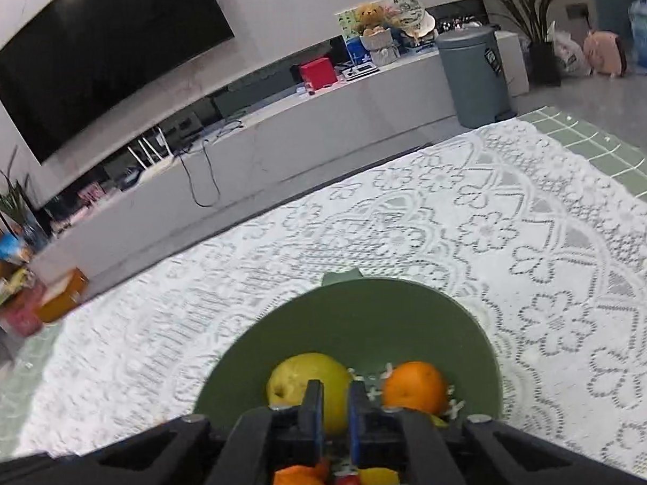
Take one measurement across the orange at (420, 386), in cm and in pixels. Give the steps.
Real span: about 4.2 cm
Edges: (385, 380), (446, 391)
Span in the image = sqrt((446 - 385)^2 + (391 - 380)^2) = 62 px
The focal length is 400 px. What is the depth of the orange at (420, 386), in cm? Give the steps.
Depth = focal length * real span / span in the image = 400 * 4.2 / 62 = 27.1 cm
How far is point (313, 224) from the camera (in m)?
0.534
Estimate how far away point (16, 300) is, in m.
1.743
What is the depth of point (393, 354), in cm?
30.5
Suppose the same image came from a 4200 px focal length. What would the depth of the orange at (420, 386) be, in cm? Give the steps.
Depth = focal length * real span / span in the image = 4200 * 4.2 / 62 = 284.5 cm
